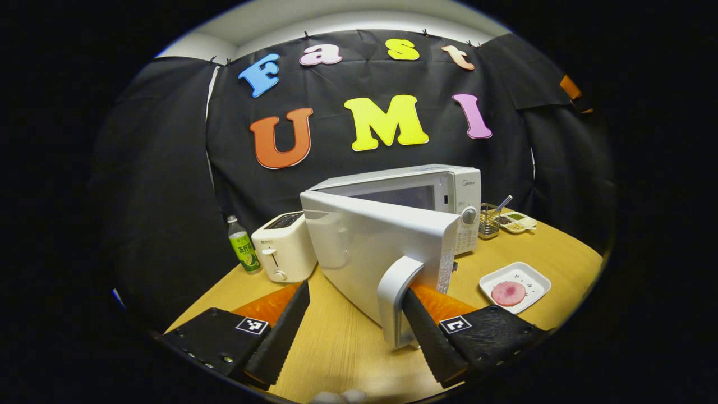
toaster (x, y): (283, 252)
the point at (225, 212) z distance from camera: 68.0 centimetres
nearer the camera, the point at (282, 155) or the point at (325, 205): The point at (325, 205)
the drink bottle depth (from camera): 41.6 centimetres
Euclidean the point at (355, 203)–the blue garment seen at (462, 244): No blue garment in view
